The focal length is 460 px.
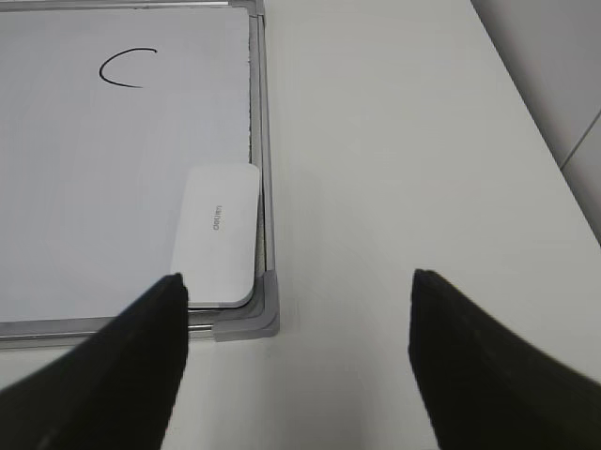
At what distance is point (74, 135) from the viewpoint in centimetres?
45.5

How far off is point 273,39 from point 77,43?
23.0cm

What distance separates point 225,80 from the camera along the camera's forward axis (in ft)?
1.672

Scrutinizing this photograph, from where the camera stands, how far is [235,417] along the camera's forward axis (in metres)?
0.308

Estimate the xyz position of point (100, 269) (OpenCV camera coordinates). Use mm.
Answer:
(-160, 49, 367)

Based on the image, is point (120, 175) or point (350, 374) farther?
point (120, 175)

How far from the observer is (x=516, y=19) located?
546 millimetres

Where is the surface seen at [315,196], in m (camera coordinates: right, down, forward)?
(0.012, -0.010, 0.423)

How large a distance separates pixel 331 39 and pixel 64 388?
556 mm

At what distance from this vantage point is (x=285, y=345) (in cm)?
33.8

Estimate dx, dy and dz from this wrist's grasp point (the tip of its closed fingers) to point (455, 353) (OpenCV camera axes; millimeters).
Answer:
(31, 3, -30)

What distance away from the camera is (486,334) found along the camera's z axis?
8.7cm

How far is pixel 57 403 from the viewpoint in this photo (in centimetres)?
6.7

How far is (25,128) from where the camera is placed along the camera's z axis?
45.9cm

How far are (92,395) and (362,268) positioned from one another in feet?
1.050

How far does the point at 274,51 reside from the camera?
1.820 ft

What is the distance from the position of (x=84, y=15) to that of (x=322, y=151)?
1.199ft

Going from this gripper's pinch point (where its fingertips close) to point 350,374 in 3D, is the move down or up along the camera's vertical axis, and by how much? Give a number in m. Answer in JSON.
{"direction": "down", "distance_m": 0.092}

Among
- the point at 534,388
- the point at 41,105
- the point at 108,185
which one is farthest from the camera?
the point at 41,105

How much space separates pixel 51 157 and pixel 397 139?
13.21 inches

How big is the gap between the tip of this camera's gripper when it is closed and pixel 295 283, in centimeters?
25.0

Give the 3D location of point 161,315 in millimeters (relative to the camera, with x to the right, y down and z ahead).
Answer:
(-30, 23, 98)

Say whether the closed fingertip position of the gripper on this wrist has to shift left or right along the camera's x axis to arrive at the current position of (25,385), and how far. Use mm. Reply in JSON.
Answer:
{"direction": "left", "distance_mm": 42}

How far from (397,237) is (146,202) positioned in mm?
221

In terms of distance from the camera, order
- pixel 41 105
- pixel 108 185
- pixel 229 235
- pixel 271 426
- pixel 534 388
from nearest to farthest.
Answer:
1. pixel 534 388
2. pixel 271 426
3. pixel 229 235
4. pixel 108 185
5. pixel 41 105
